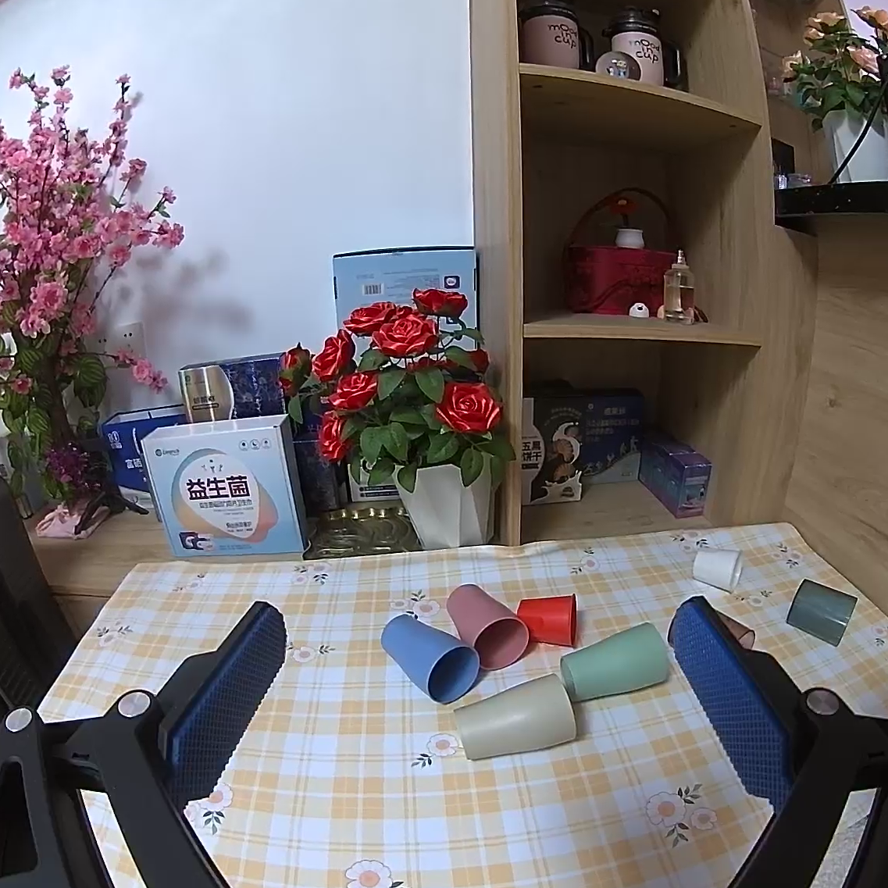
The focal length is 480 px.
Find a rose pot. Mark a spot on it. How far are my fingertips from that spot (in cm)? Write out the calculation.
Where the fingertips would meet: at (475, 589), depth ≈ 13.1 cm
Rose pot: at (451, 514), depth ≈ 73.0 cm
Forward = object depth − fingertip depth = 73.0 − 13.1 = 59.9 cm
Right of the fingertips ≈ -3.8 cm
Down from the fingertips ≈ 4.1 cm
Straight-line distance = √(forward² + right² + down²) = √(59.9² + (-3.8)² + 4.1²) = 60.2 cm
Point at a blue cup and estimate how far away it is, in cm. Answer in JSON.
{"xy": [433, 659], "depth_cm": 45.6}
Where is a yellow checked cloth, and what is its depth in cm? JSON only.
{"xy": [351, 800], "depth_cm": 35.7}
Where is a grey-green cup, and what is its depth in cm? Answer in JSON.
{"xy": [633, 659], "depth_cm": 45.6}
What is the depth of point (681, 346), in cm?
93.5
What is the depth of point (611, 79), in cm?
49.6
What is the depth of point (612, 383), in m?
1.048
